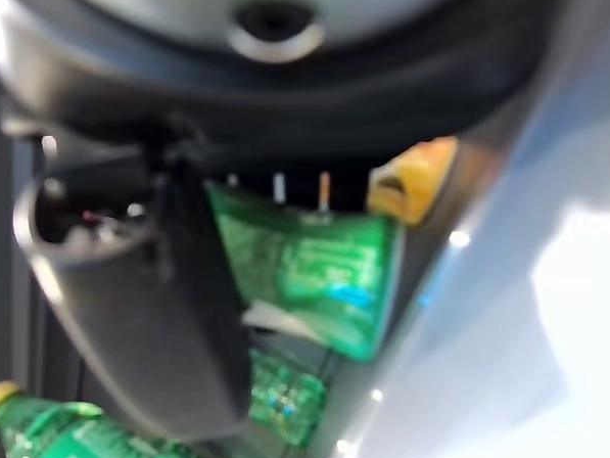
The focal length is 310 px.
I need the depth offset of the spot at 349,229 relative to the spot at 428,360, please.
around -34mm
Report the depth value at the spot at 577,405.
around 96mm
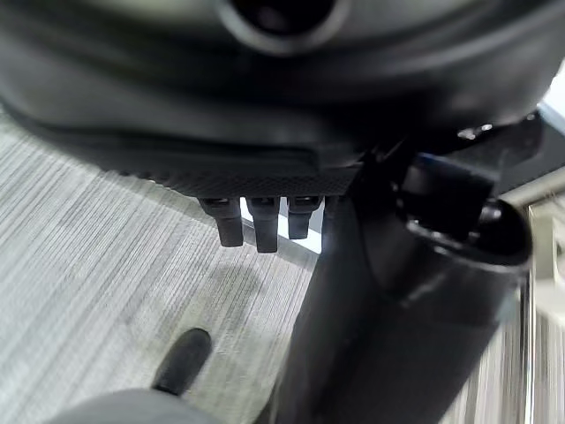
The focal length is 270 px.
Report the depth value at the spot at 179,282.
around 571mm
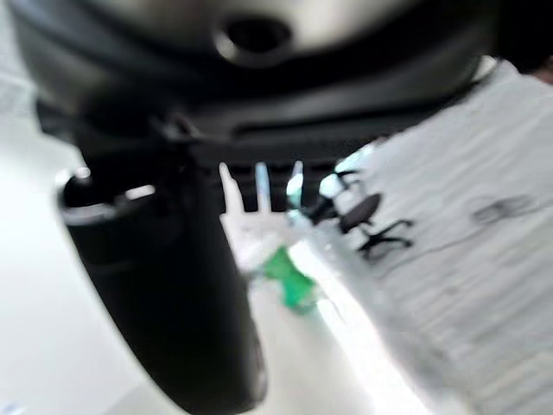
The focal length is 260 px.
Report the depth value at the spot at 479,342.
around 1035mm
